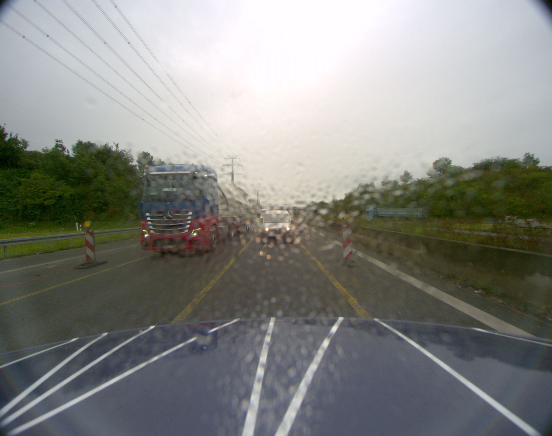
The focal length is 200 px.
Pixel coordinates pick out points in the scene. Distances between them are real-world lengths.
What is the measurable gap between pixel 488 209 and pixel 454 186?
1346 centimetres

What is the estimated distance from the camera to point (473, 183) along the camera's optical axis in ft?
156

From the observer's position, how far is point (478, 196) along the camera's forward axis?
156 ft

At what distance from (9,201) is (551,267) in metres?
44.6

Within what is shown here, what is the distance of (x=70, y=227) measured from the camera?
2693cm

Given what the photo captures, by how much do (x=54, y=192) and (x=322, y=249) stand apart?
35.6 metres

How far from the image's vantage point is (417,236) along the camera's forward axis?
709 centimetres

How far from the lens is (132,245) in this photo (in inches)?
473

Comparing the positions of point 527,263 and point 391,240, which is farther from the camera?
point 391,240

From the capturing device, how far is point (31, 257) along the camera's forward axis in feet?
28.9

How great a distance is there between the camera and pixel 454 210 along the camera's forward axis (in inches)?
1914

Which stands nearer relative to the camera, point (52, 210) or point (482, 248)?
point (482, 248)

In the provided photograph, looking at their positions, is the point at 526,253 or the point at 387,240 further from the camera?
the point at 387,240

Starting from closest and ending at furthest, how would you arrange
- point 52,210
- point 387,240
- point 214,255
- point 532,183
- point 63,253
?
point 387,240 → point 214,255 → point 63,253 → point 52,210 → point 532,183

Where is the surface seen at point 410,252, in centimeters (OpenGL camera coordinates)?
(406, -105, -617)

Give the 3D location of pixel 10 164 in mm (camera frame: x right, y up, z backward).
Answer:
(-41498, 8304, -30764)

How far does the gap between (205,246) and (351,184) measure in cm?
585

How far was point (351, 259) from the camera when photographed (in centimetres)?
586

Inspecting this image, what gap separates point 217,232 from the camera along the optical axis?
9.20 metres

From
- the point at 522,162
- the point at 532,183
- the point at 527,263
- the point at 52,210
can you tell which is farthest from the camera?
the point at 522,162

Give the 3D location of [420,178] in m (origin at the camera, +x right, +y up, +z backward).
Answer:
(49.75, 13.52, -70.18)

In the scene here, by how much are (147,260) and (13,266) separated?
15.7 feet

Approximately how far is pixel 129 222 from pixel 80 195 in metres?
7.31
